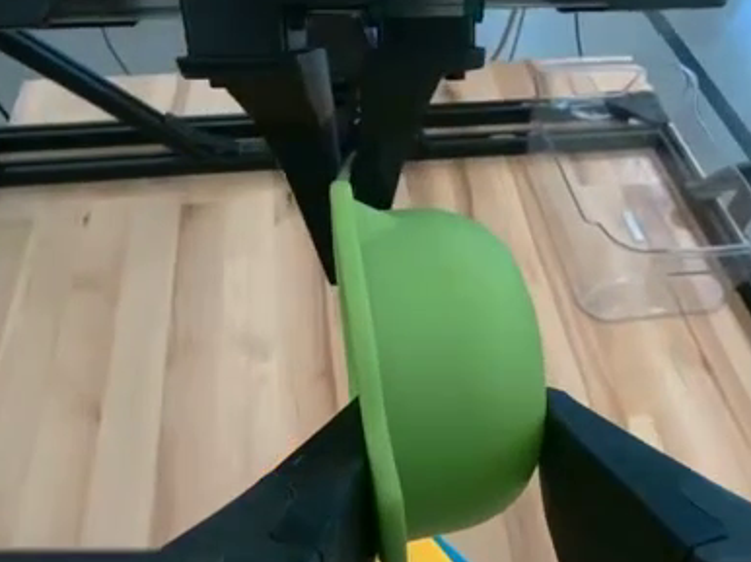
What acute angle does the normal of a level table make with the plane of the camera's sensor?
approximately 51°

